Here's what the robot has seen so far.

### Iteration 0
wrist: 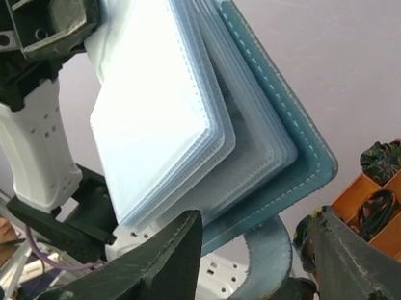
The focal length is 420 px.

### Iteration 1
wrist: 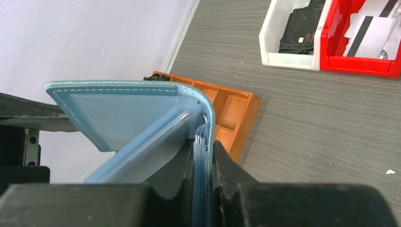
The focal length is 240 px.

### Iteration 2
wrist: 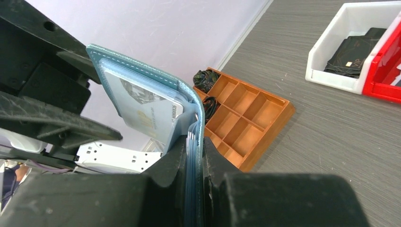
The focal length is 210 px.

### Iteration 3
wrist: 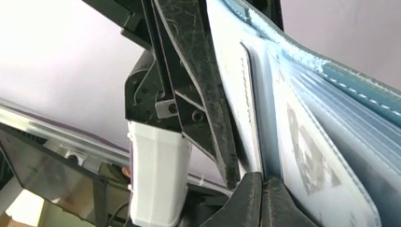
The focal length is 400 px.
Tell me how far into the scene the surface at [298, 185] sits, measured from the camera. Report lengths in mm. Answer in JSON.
{"estimate_mm": 112}
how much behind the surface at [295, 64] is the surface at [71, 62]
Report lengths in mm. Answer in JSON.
{"estimate_mm": 645}
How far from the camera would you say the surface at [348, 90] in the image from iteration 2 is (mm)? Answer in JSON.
{"estimate_mm": 417}
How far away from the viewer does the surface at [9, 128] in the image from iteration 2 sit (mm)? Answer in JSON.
{"estimate_mm": 149}
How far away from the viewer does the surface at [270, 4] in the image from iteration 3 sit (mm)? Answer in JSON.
{"estimate_mm": 188}
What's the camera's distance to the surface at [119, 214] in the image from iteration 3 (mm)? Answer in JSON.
{"estimate_mm": 791}
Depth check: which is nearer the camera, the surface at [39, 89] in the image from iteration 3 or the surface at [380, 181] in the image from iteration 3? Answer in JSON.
{"estimate": "surface at [380, 181] in the image from iteration 3"}
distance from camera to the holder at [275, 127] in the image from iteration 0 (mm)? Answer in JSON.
{"estimate_mm": 121}
